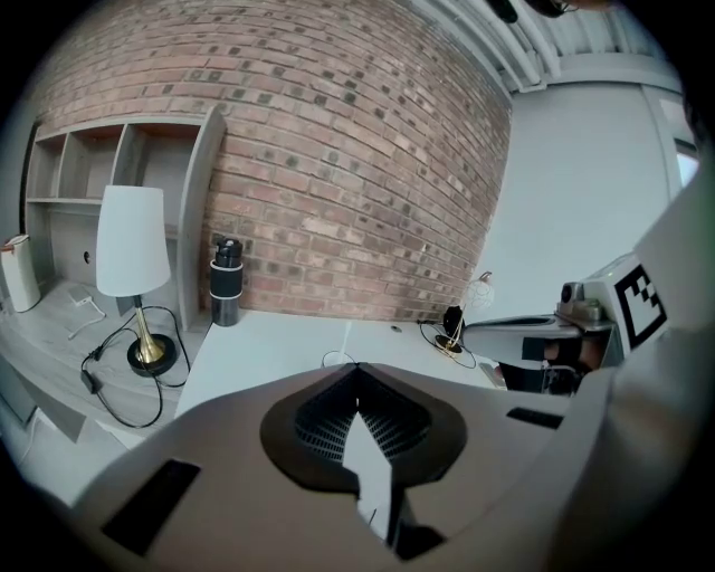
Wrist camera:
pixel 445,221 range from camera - 73 cm.
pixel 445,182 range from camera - 64 cm.
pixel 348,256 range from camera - 61 cm.
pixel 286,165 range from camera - 42 cm.
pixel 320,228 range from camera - 53 cm.
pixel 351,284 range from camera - 66 cm.
